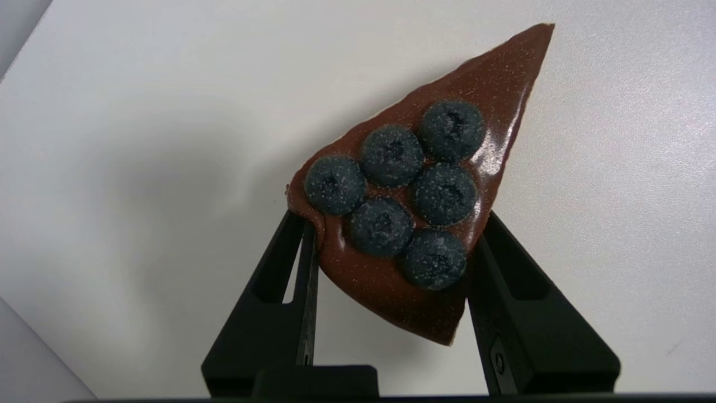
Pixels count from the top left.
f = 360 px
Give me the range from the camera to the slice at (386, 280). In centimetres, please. 10
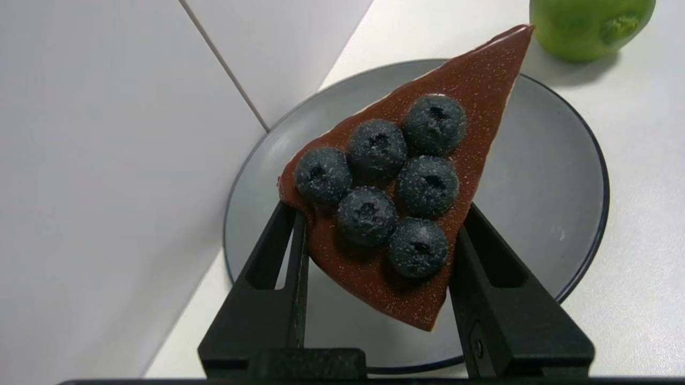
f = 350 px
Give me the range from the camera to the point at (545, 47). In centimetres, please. 24
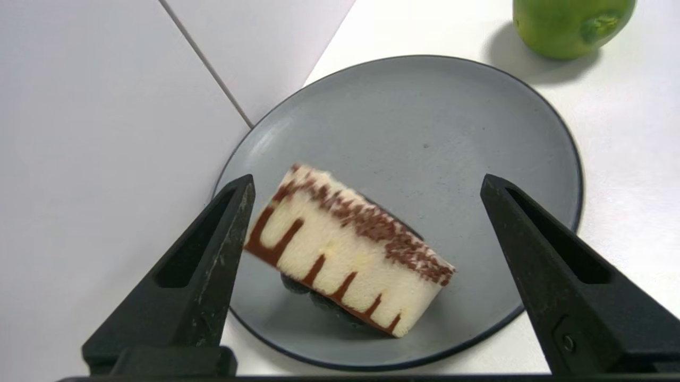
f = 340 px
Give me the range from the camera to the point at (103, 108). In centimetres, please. 19
